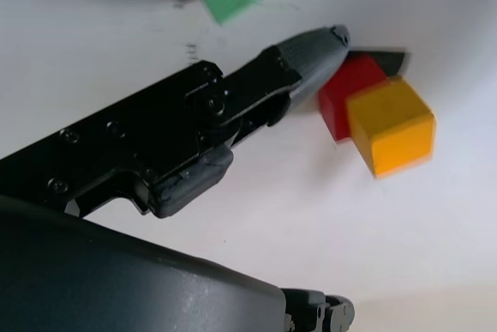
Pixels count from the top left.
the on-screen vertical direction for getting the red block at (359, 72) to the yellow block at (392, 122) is down
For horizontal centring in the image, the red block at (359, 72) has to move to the left.
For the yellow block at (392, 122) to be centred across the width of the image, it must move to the left.
